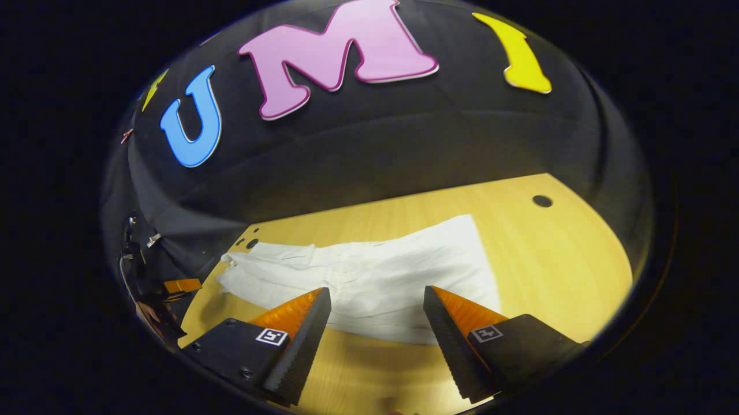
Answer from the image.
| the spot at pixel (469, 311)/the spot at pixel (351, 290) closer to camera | The spot at pixel (469, 311) |
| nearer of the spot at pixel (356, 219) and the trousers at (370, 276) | The trousers at (370, 276) |
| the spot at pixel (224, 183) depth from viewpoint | 44.6 centimeters |
